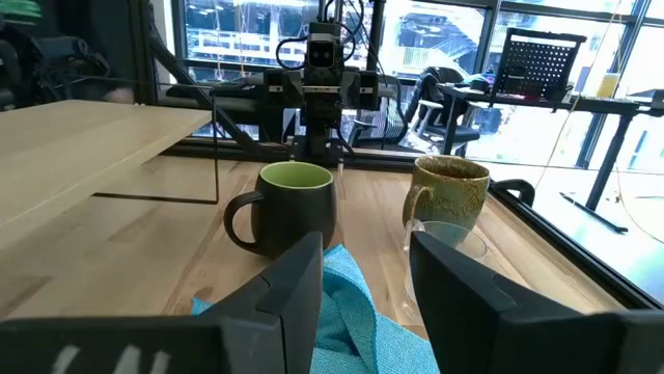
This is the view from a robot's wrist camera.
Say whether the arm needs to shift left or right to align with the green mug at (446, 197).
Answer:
Right, I think.
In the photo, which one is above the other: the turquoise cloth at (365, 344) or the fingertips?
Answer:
In the photo, the fingertips are above the turquoise cloth at (365, 344).
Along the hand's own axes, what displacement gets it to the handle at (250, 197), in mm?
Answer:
You'd move 106mm left, 81mm down and 240mm forward.
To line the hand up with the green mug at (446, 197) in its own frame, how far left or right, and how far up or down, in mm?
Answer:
The gripper should go 127mm right and 108mm down.
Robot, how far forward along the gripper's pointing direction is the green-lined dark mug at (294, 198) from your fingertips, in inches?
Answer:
About 9.2in, forward only.
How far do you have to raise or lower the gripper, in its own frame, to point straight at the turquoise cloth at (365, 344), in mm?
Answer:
Move the gripper 144mm down.
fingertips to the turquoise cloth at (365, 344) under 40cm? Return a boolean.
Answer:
True
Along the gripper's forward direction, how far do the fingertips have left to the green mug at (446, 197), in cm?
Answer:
Estimated 30.5cm.
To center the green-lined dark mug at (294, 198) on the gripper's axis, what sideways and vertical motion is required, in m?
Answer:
Move 0.059m left and 0.080m down.
